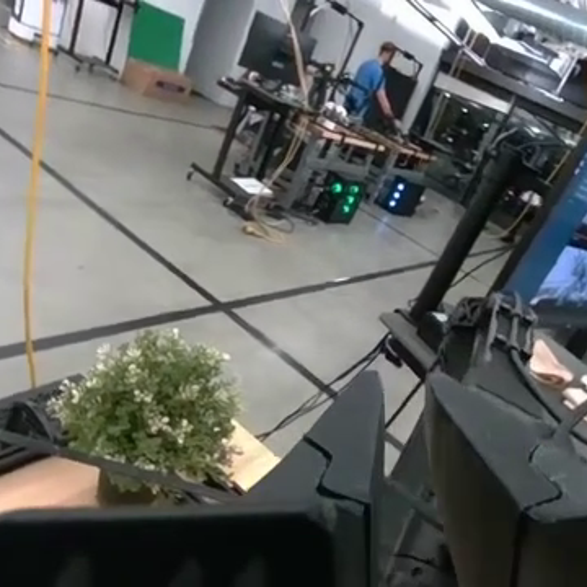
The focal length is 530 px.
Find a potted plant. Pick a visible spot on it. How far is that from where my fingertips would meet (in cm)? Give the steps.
Where the fingertips would meet: pixel (405, 390), depth: about 11.0 cm
Potted plant: pixel (147, 413), depth: about 50.3 cm
Forward = object depth - fingertip depth = 50.3 - 11.0 = 39.3 cm
Right of the fingertips: about -21.0 cm
Down from the fingertips: about 9.1 cm
Total distance = sqrt(forward^2 + right^2 + down^2) = sqrt(39.3^2 + (-21.0)^2 + 9.1^2) = 45.5 cm
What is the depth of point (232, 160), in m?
4.955
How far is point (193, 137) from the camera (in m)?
5.587
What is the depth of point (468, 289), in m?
4.681
